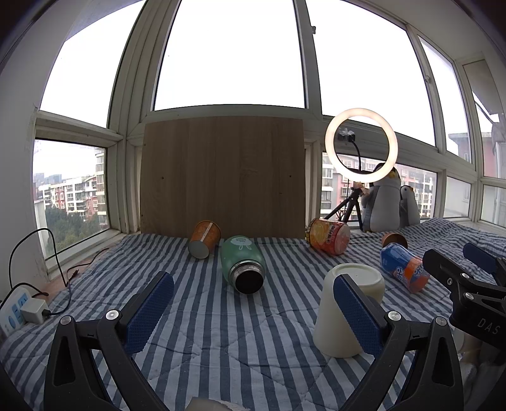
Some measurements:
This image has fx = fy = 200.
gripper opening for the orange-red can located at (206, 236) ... 5.9 cm
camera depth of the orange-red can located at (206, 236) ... 43.6 cm
